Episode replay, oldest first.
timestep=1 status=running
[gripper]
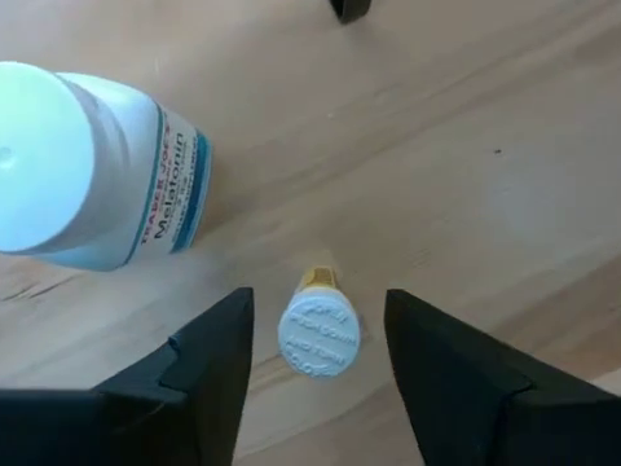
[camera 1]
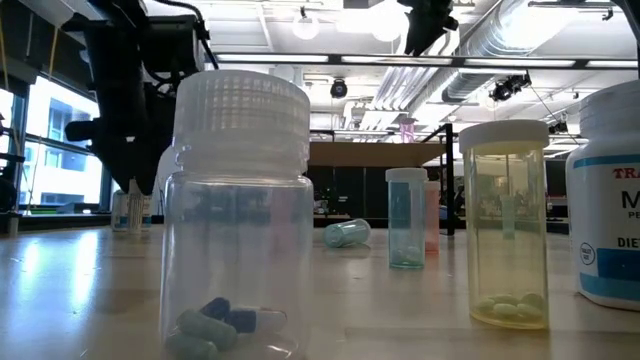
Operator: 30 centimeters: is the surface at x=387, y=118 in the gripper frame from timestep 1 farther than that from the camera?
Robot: no
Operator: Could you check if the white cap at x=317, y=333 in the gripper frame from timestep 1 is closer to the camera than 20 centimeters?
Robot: yes
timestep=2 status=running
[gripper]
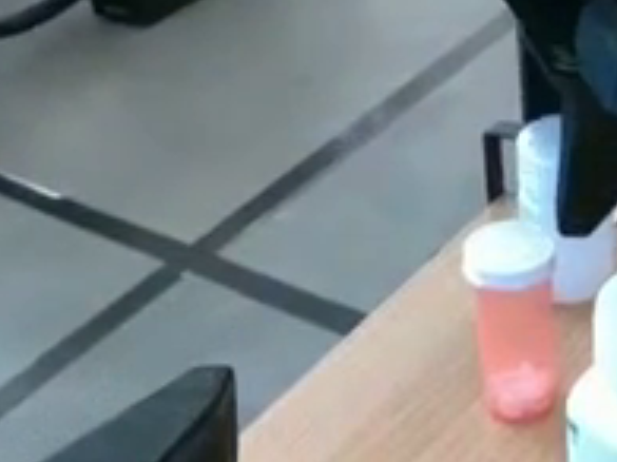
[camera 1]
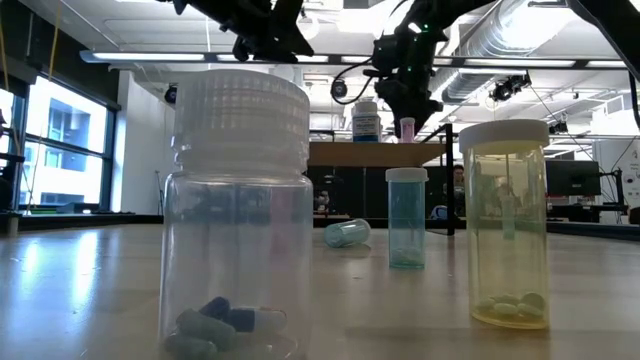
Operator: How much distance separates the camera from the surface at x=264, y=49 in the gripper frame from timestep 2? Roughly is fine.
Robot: approximately 310 centimeters
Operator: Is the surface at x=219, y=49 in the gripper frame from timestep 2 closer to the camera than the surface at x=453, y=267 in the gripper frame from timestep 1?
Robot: no
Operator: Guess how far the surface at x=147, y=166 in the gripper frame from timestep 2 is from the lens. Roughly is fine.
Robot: approximately 262 centimeters
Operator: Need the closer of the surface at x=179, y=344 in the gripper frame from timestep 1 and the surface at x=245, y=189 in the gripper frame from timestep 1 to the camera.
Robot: the surface at x=179, y=344 in the gripper frame from timestep 1
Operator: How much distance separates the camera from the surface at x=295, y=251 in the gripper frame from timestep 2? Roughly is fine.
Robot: approximately 218 centimeters
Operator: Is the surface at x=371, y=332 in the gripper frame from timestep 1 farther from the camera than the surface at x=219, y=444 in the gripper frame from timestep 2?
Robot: yes
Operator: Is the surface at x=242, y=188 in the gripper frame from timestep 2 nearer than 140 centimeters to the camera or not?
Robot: no
